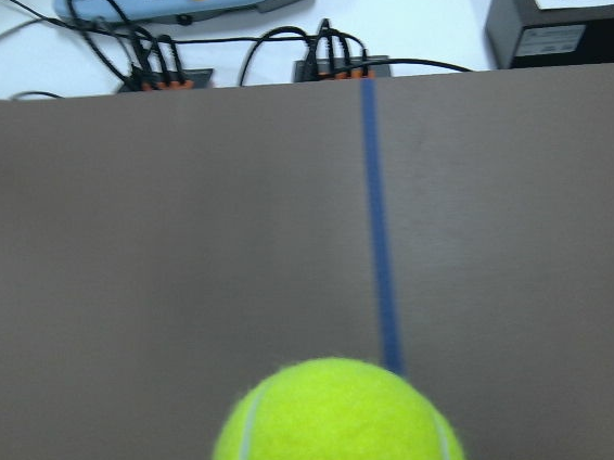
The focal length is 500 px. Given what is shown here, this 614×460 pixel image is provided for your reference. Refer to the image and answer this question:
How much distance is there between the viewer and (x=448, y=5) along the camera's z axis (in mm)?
541

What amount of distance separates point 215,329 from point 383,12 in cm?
41.1

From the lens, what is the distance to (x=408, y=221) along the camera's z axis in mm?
328

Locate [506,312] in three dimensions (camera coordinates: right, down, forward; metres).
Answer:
(0.114, 0.048, 0.292)

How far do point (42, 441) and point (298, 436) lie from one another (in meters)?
0.256

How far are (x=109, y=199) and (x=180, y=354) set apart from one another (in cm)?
14.0

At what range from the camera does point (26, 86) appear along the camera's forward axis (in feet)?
1.988

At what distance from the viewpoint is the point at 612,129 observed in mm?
334

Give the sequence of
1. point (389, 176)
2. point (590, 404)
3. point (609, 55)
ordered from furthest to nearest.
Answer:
point (609, 55) → point (389, 176) → point (590, 404)

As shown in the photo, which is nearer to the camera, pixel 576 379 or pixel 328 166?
pixel 576 379

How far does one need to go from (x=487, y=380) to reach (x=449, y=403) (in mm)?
24

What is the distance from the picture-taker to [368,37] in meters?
0.542

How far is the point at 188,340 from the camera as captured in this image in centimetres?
31.6

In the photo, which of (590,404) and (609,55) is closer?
(590,404)

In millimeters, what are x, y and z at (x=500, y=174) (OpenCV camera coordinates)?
(127, -37, 333)

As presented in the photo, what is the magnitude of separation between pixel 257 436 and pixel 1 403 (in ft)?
0.904

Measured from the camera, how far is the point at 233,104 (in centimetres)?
40.0

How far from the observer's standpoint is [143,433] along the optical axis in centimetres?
29.4

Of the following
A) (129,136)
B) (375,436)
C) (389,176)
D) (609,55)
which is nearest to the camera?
(375,436)

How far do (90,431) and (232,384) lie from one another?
0.301 ft

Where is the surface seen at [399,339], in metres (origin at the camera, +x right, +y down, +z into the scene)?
(0.054, 0.064, 0.295)

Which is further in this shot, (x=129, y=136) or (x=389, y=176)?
(x=129, y=136)

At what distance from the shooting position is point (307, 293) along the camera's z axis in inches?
12.49
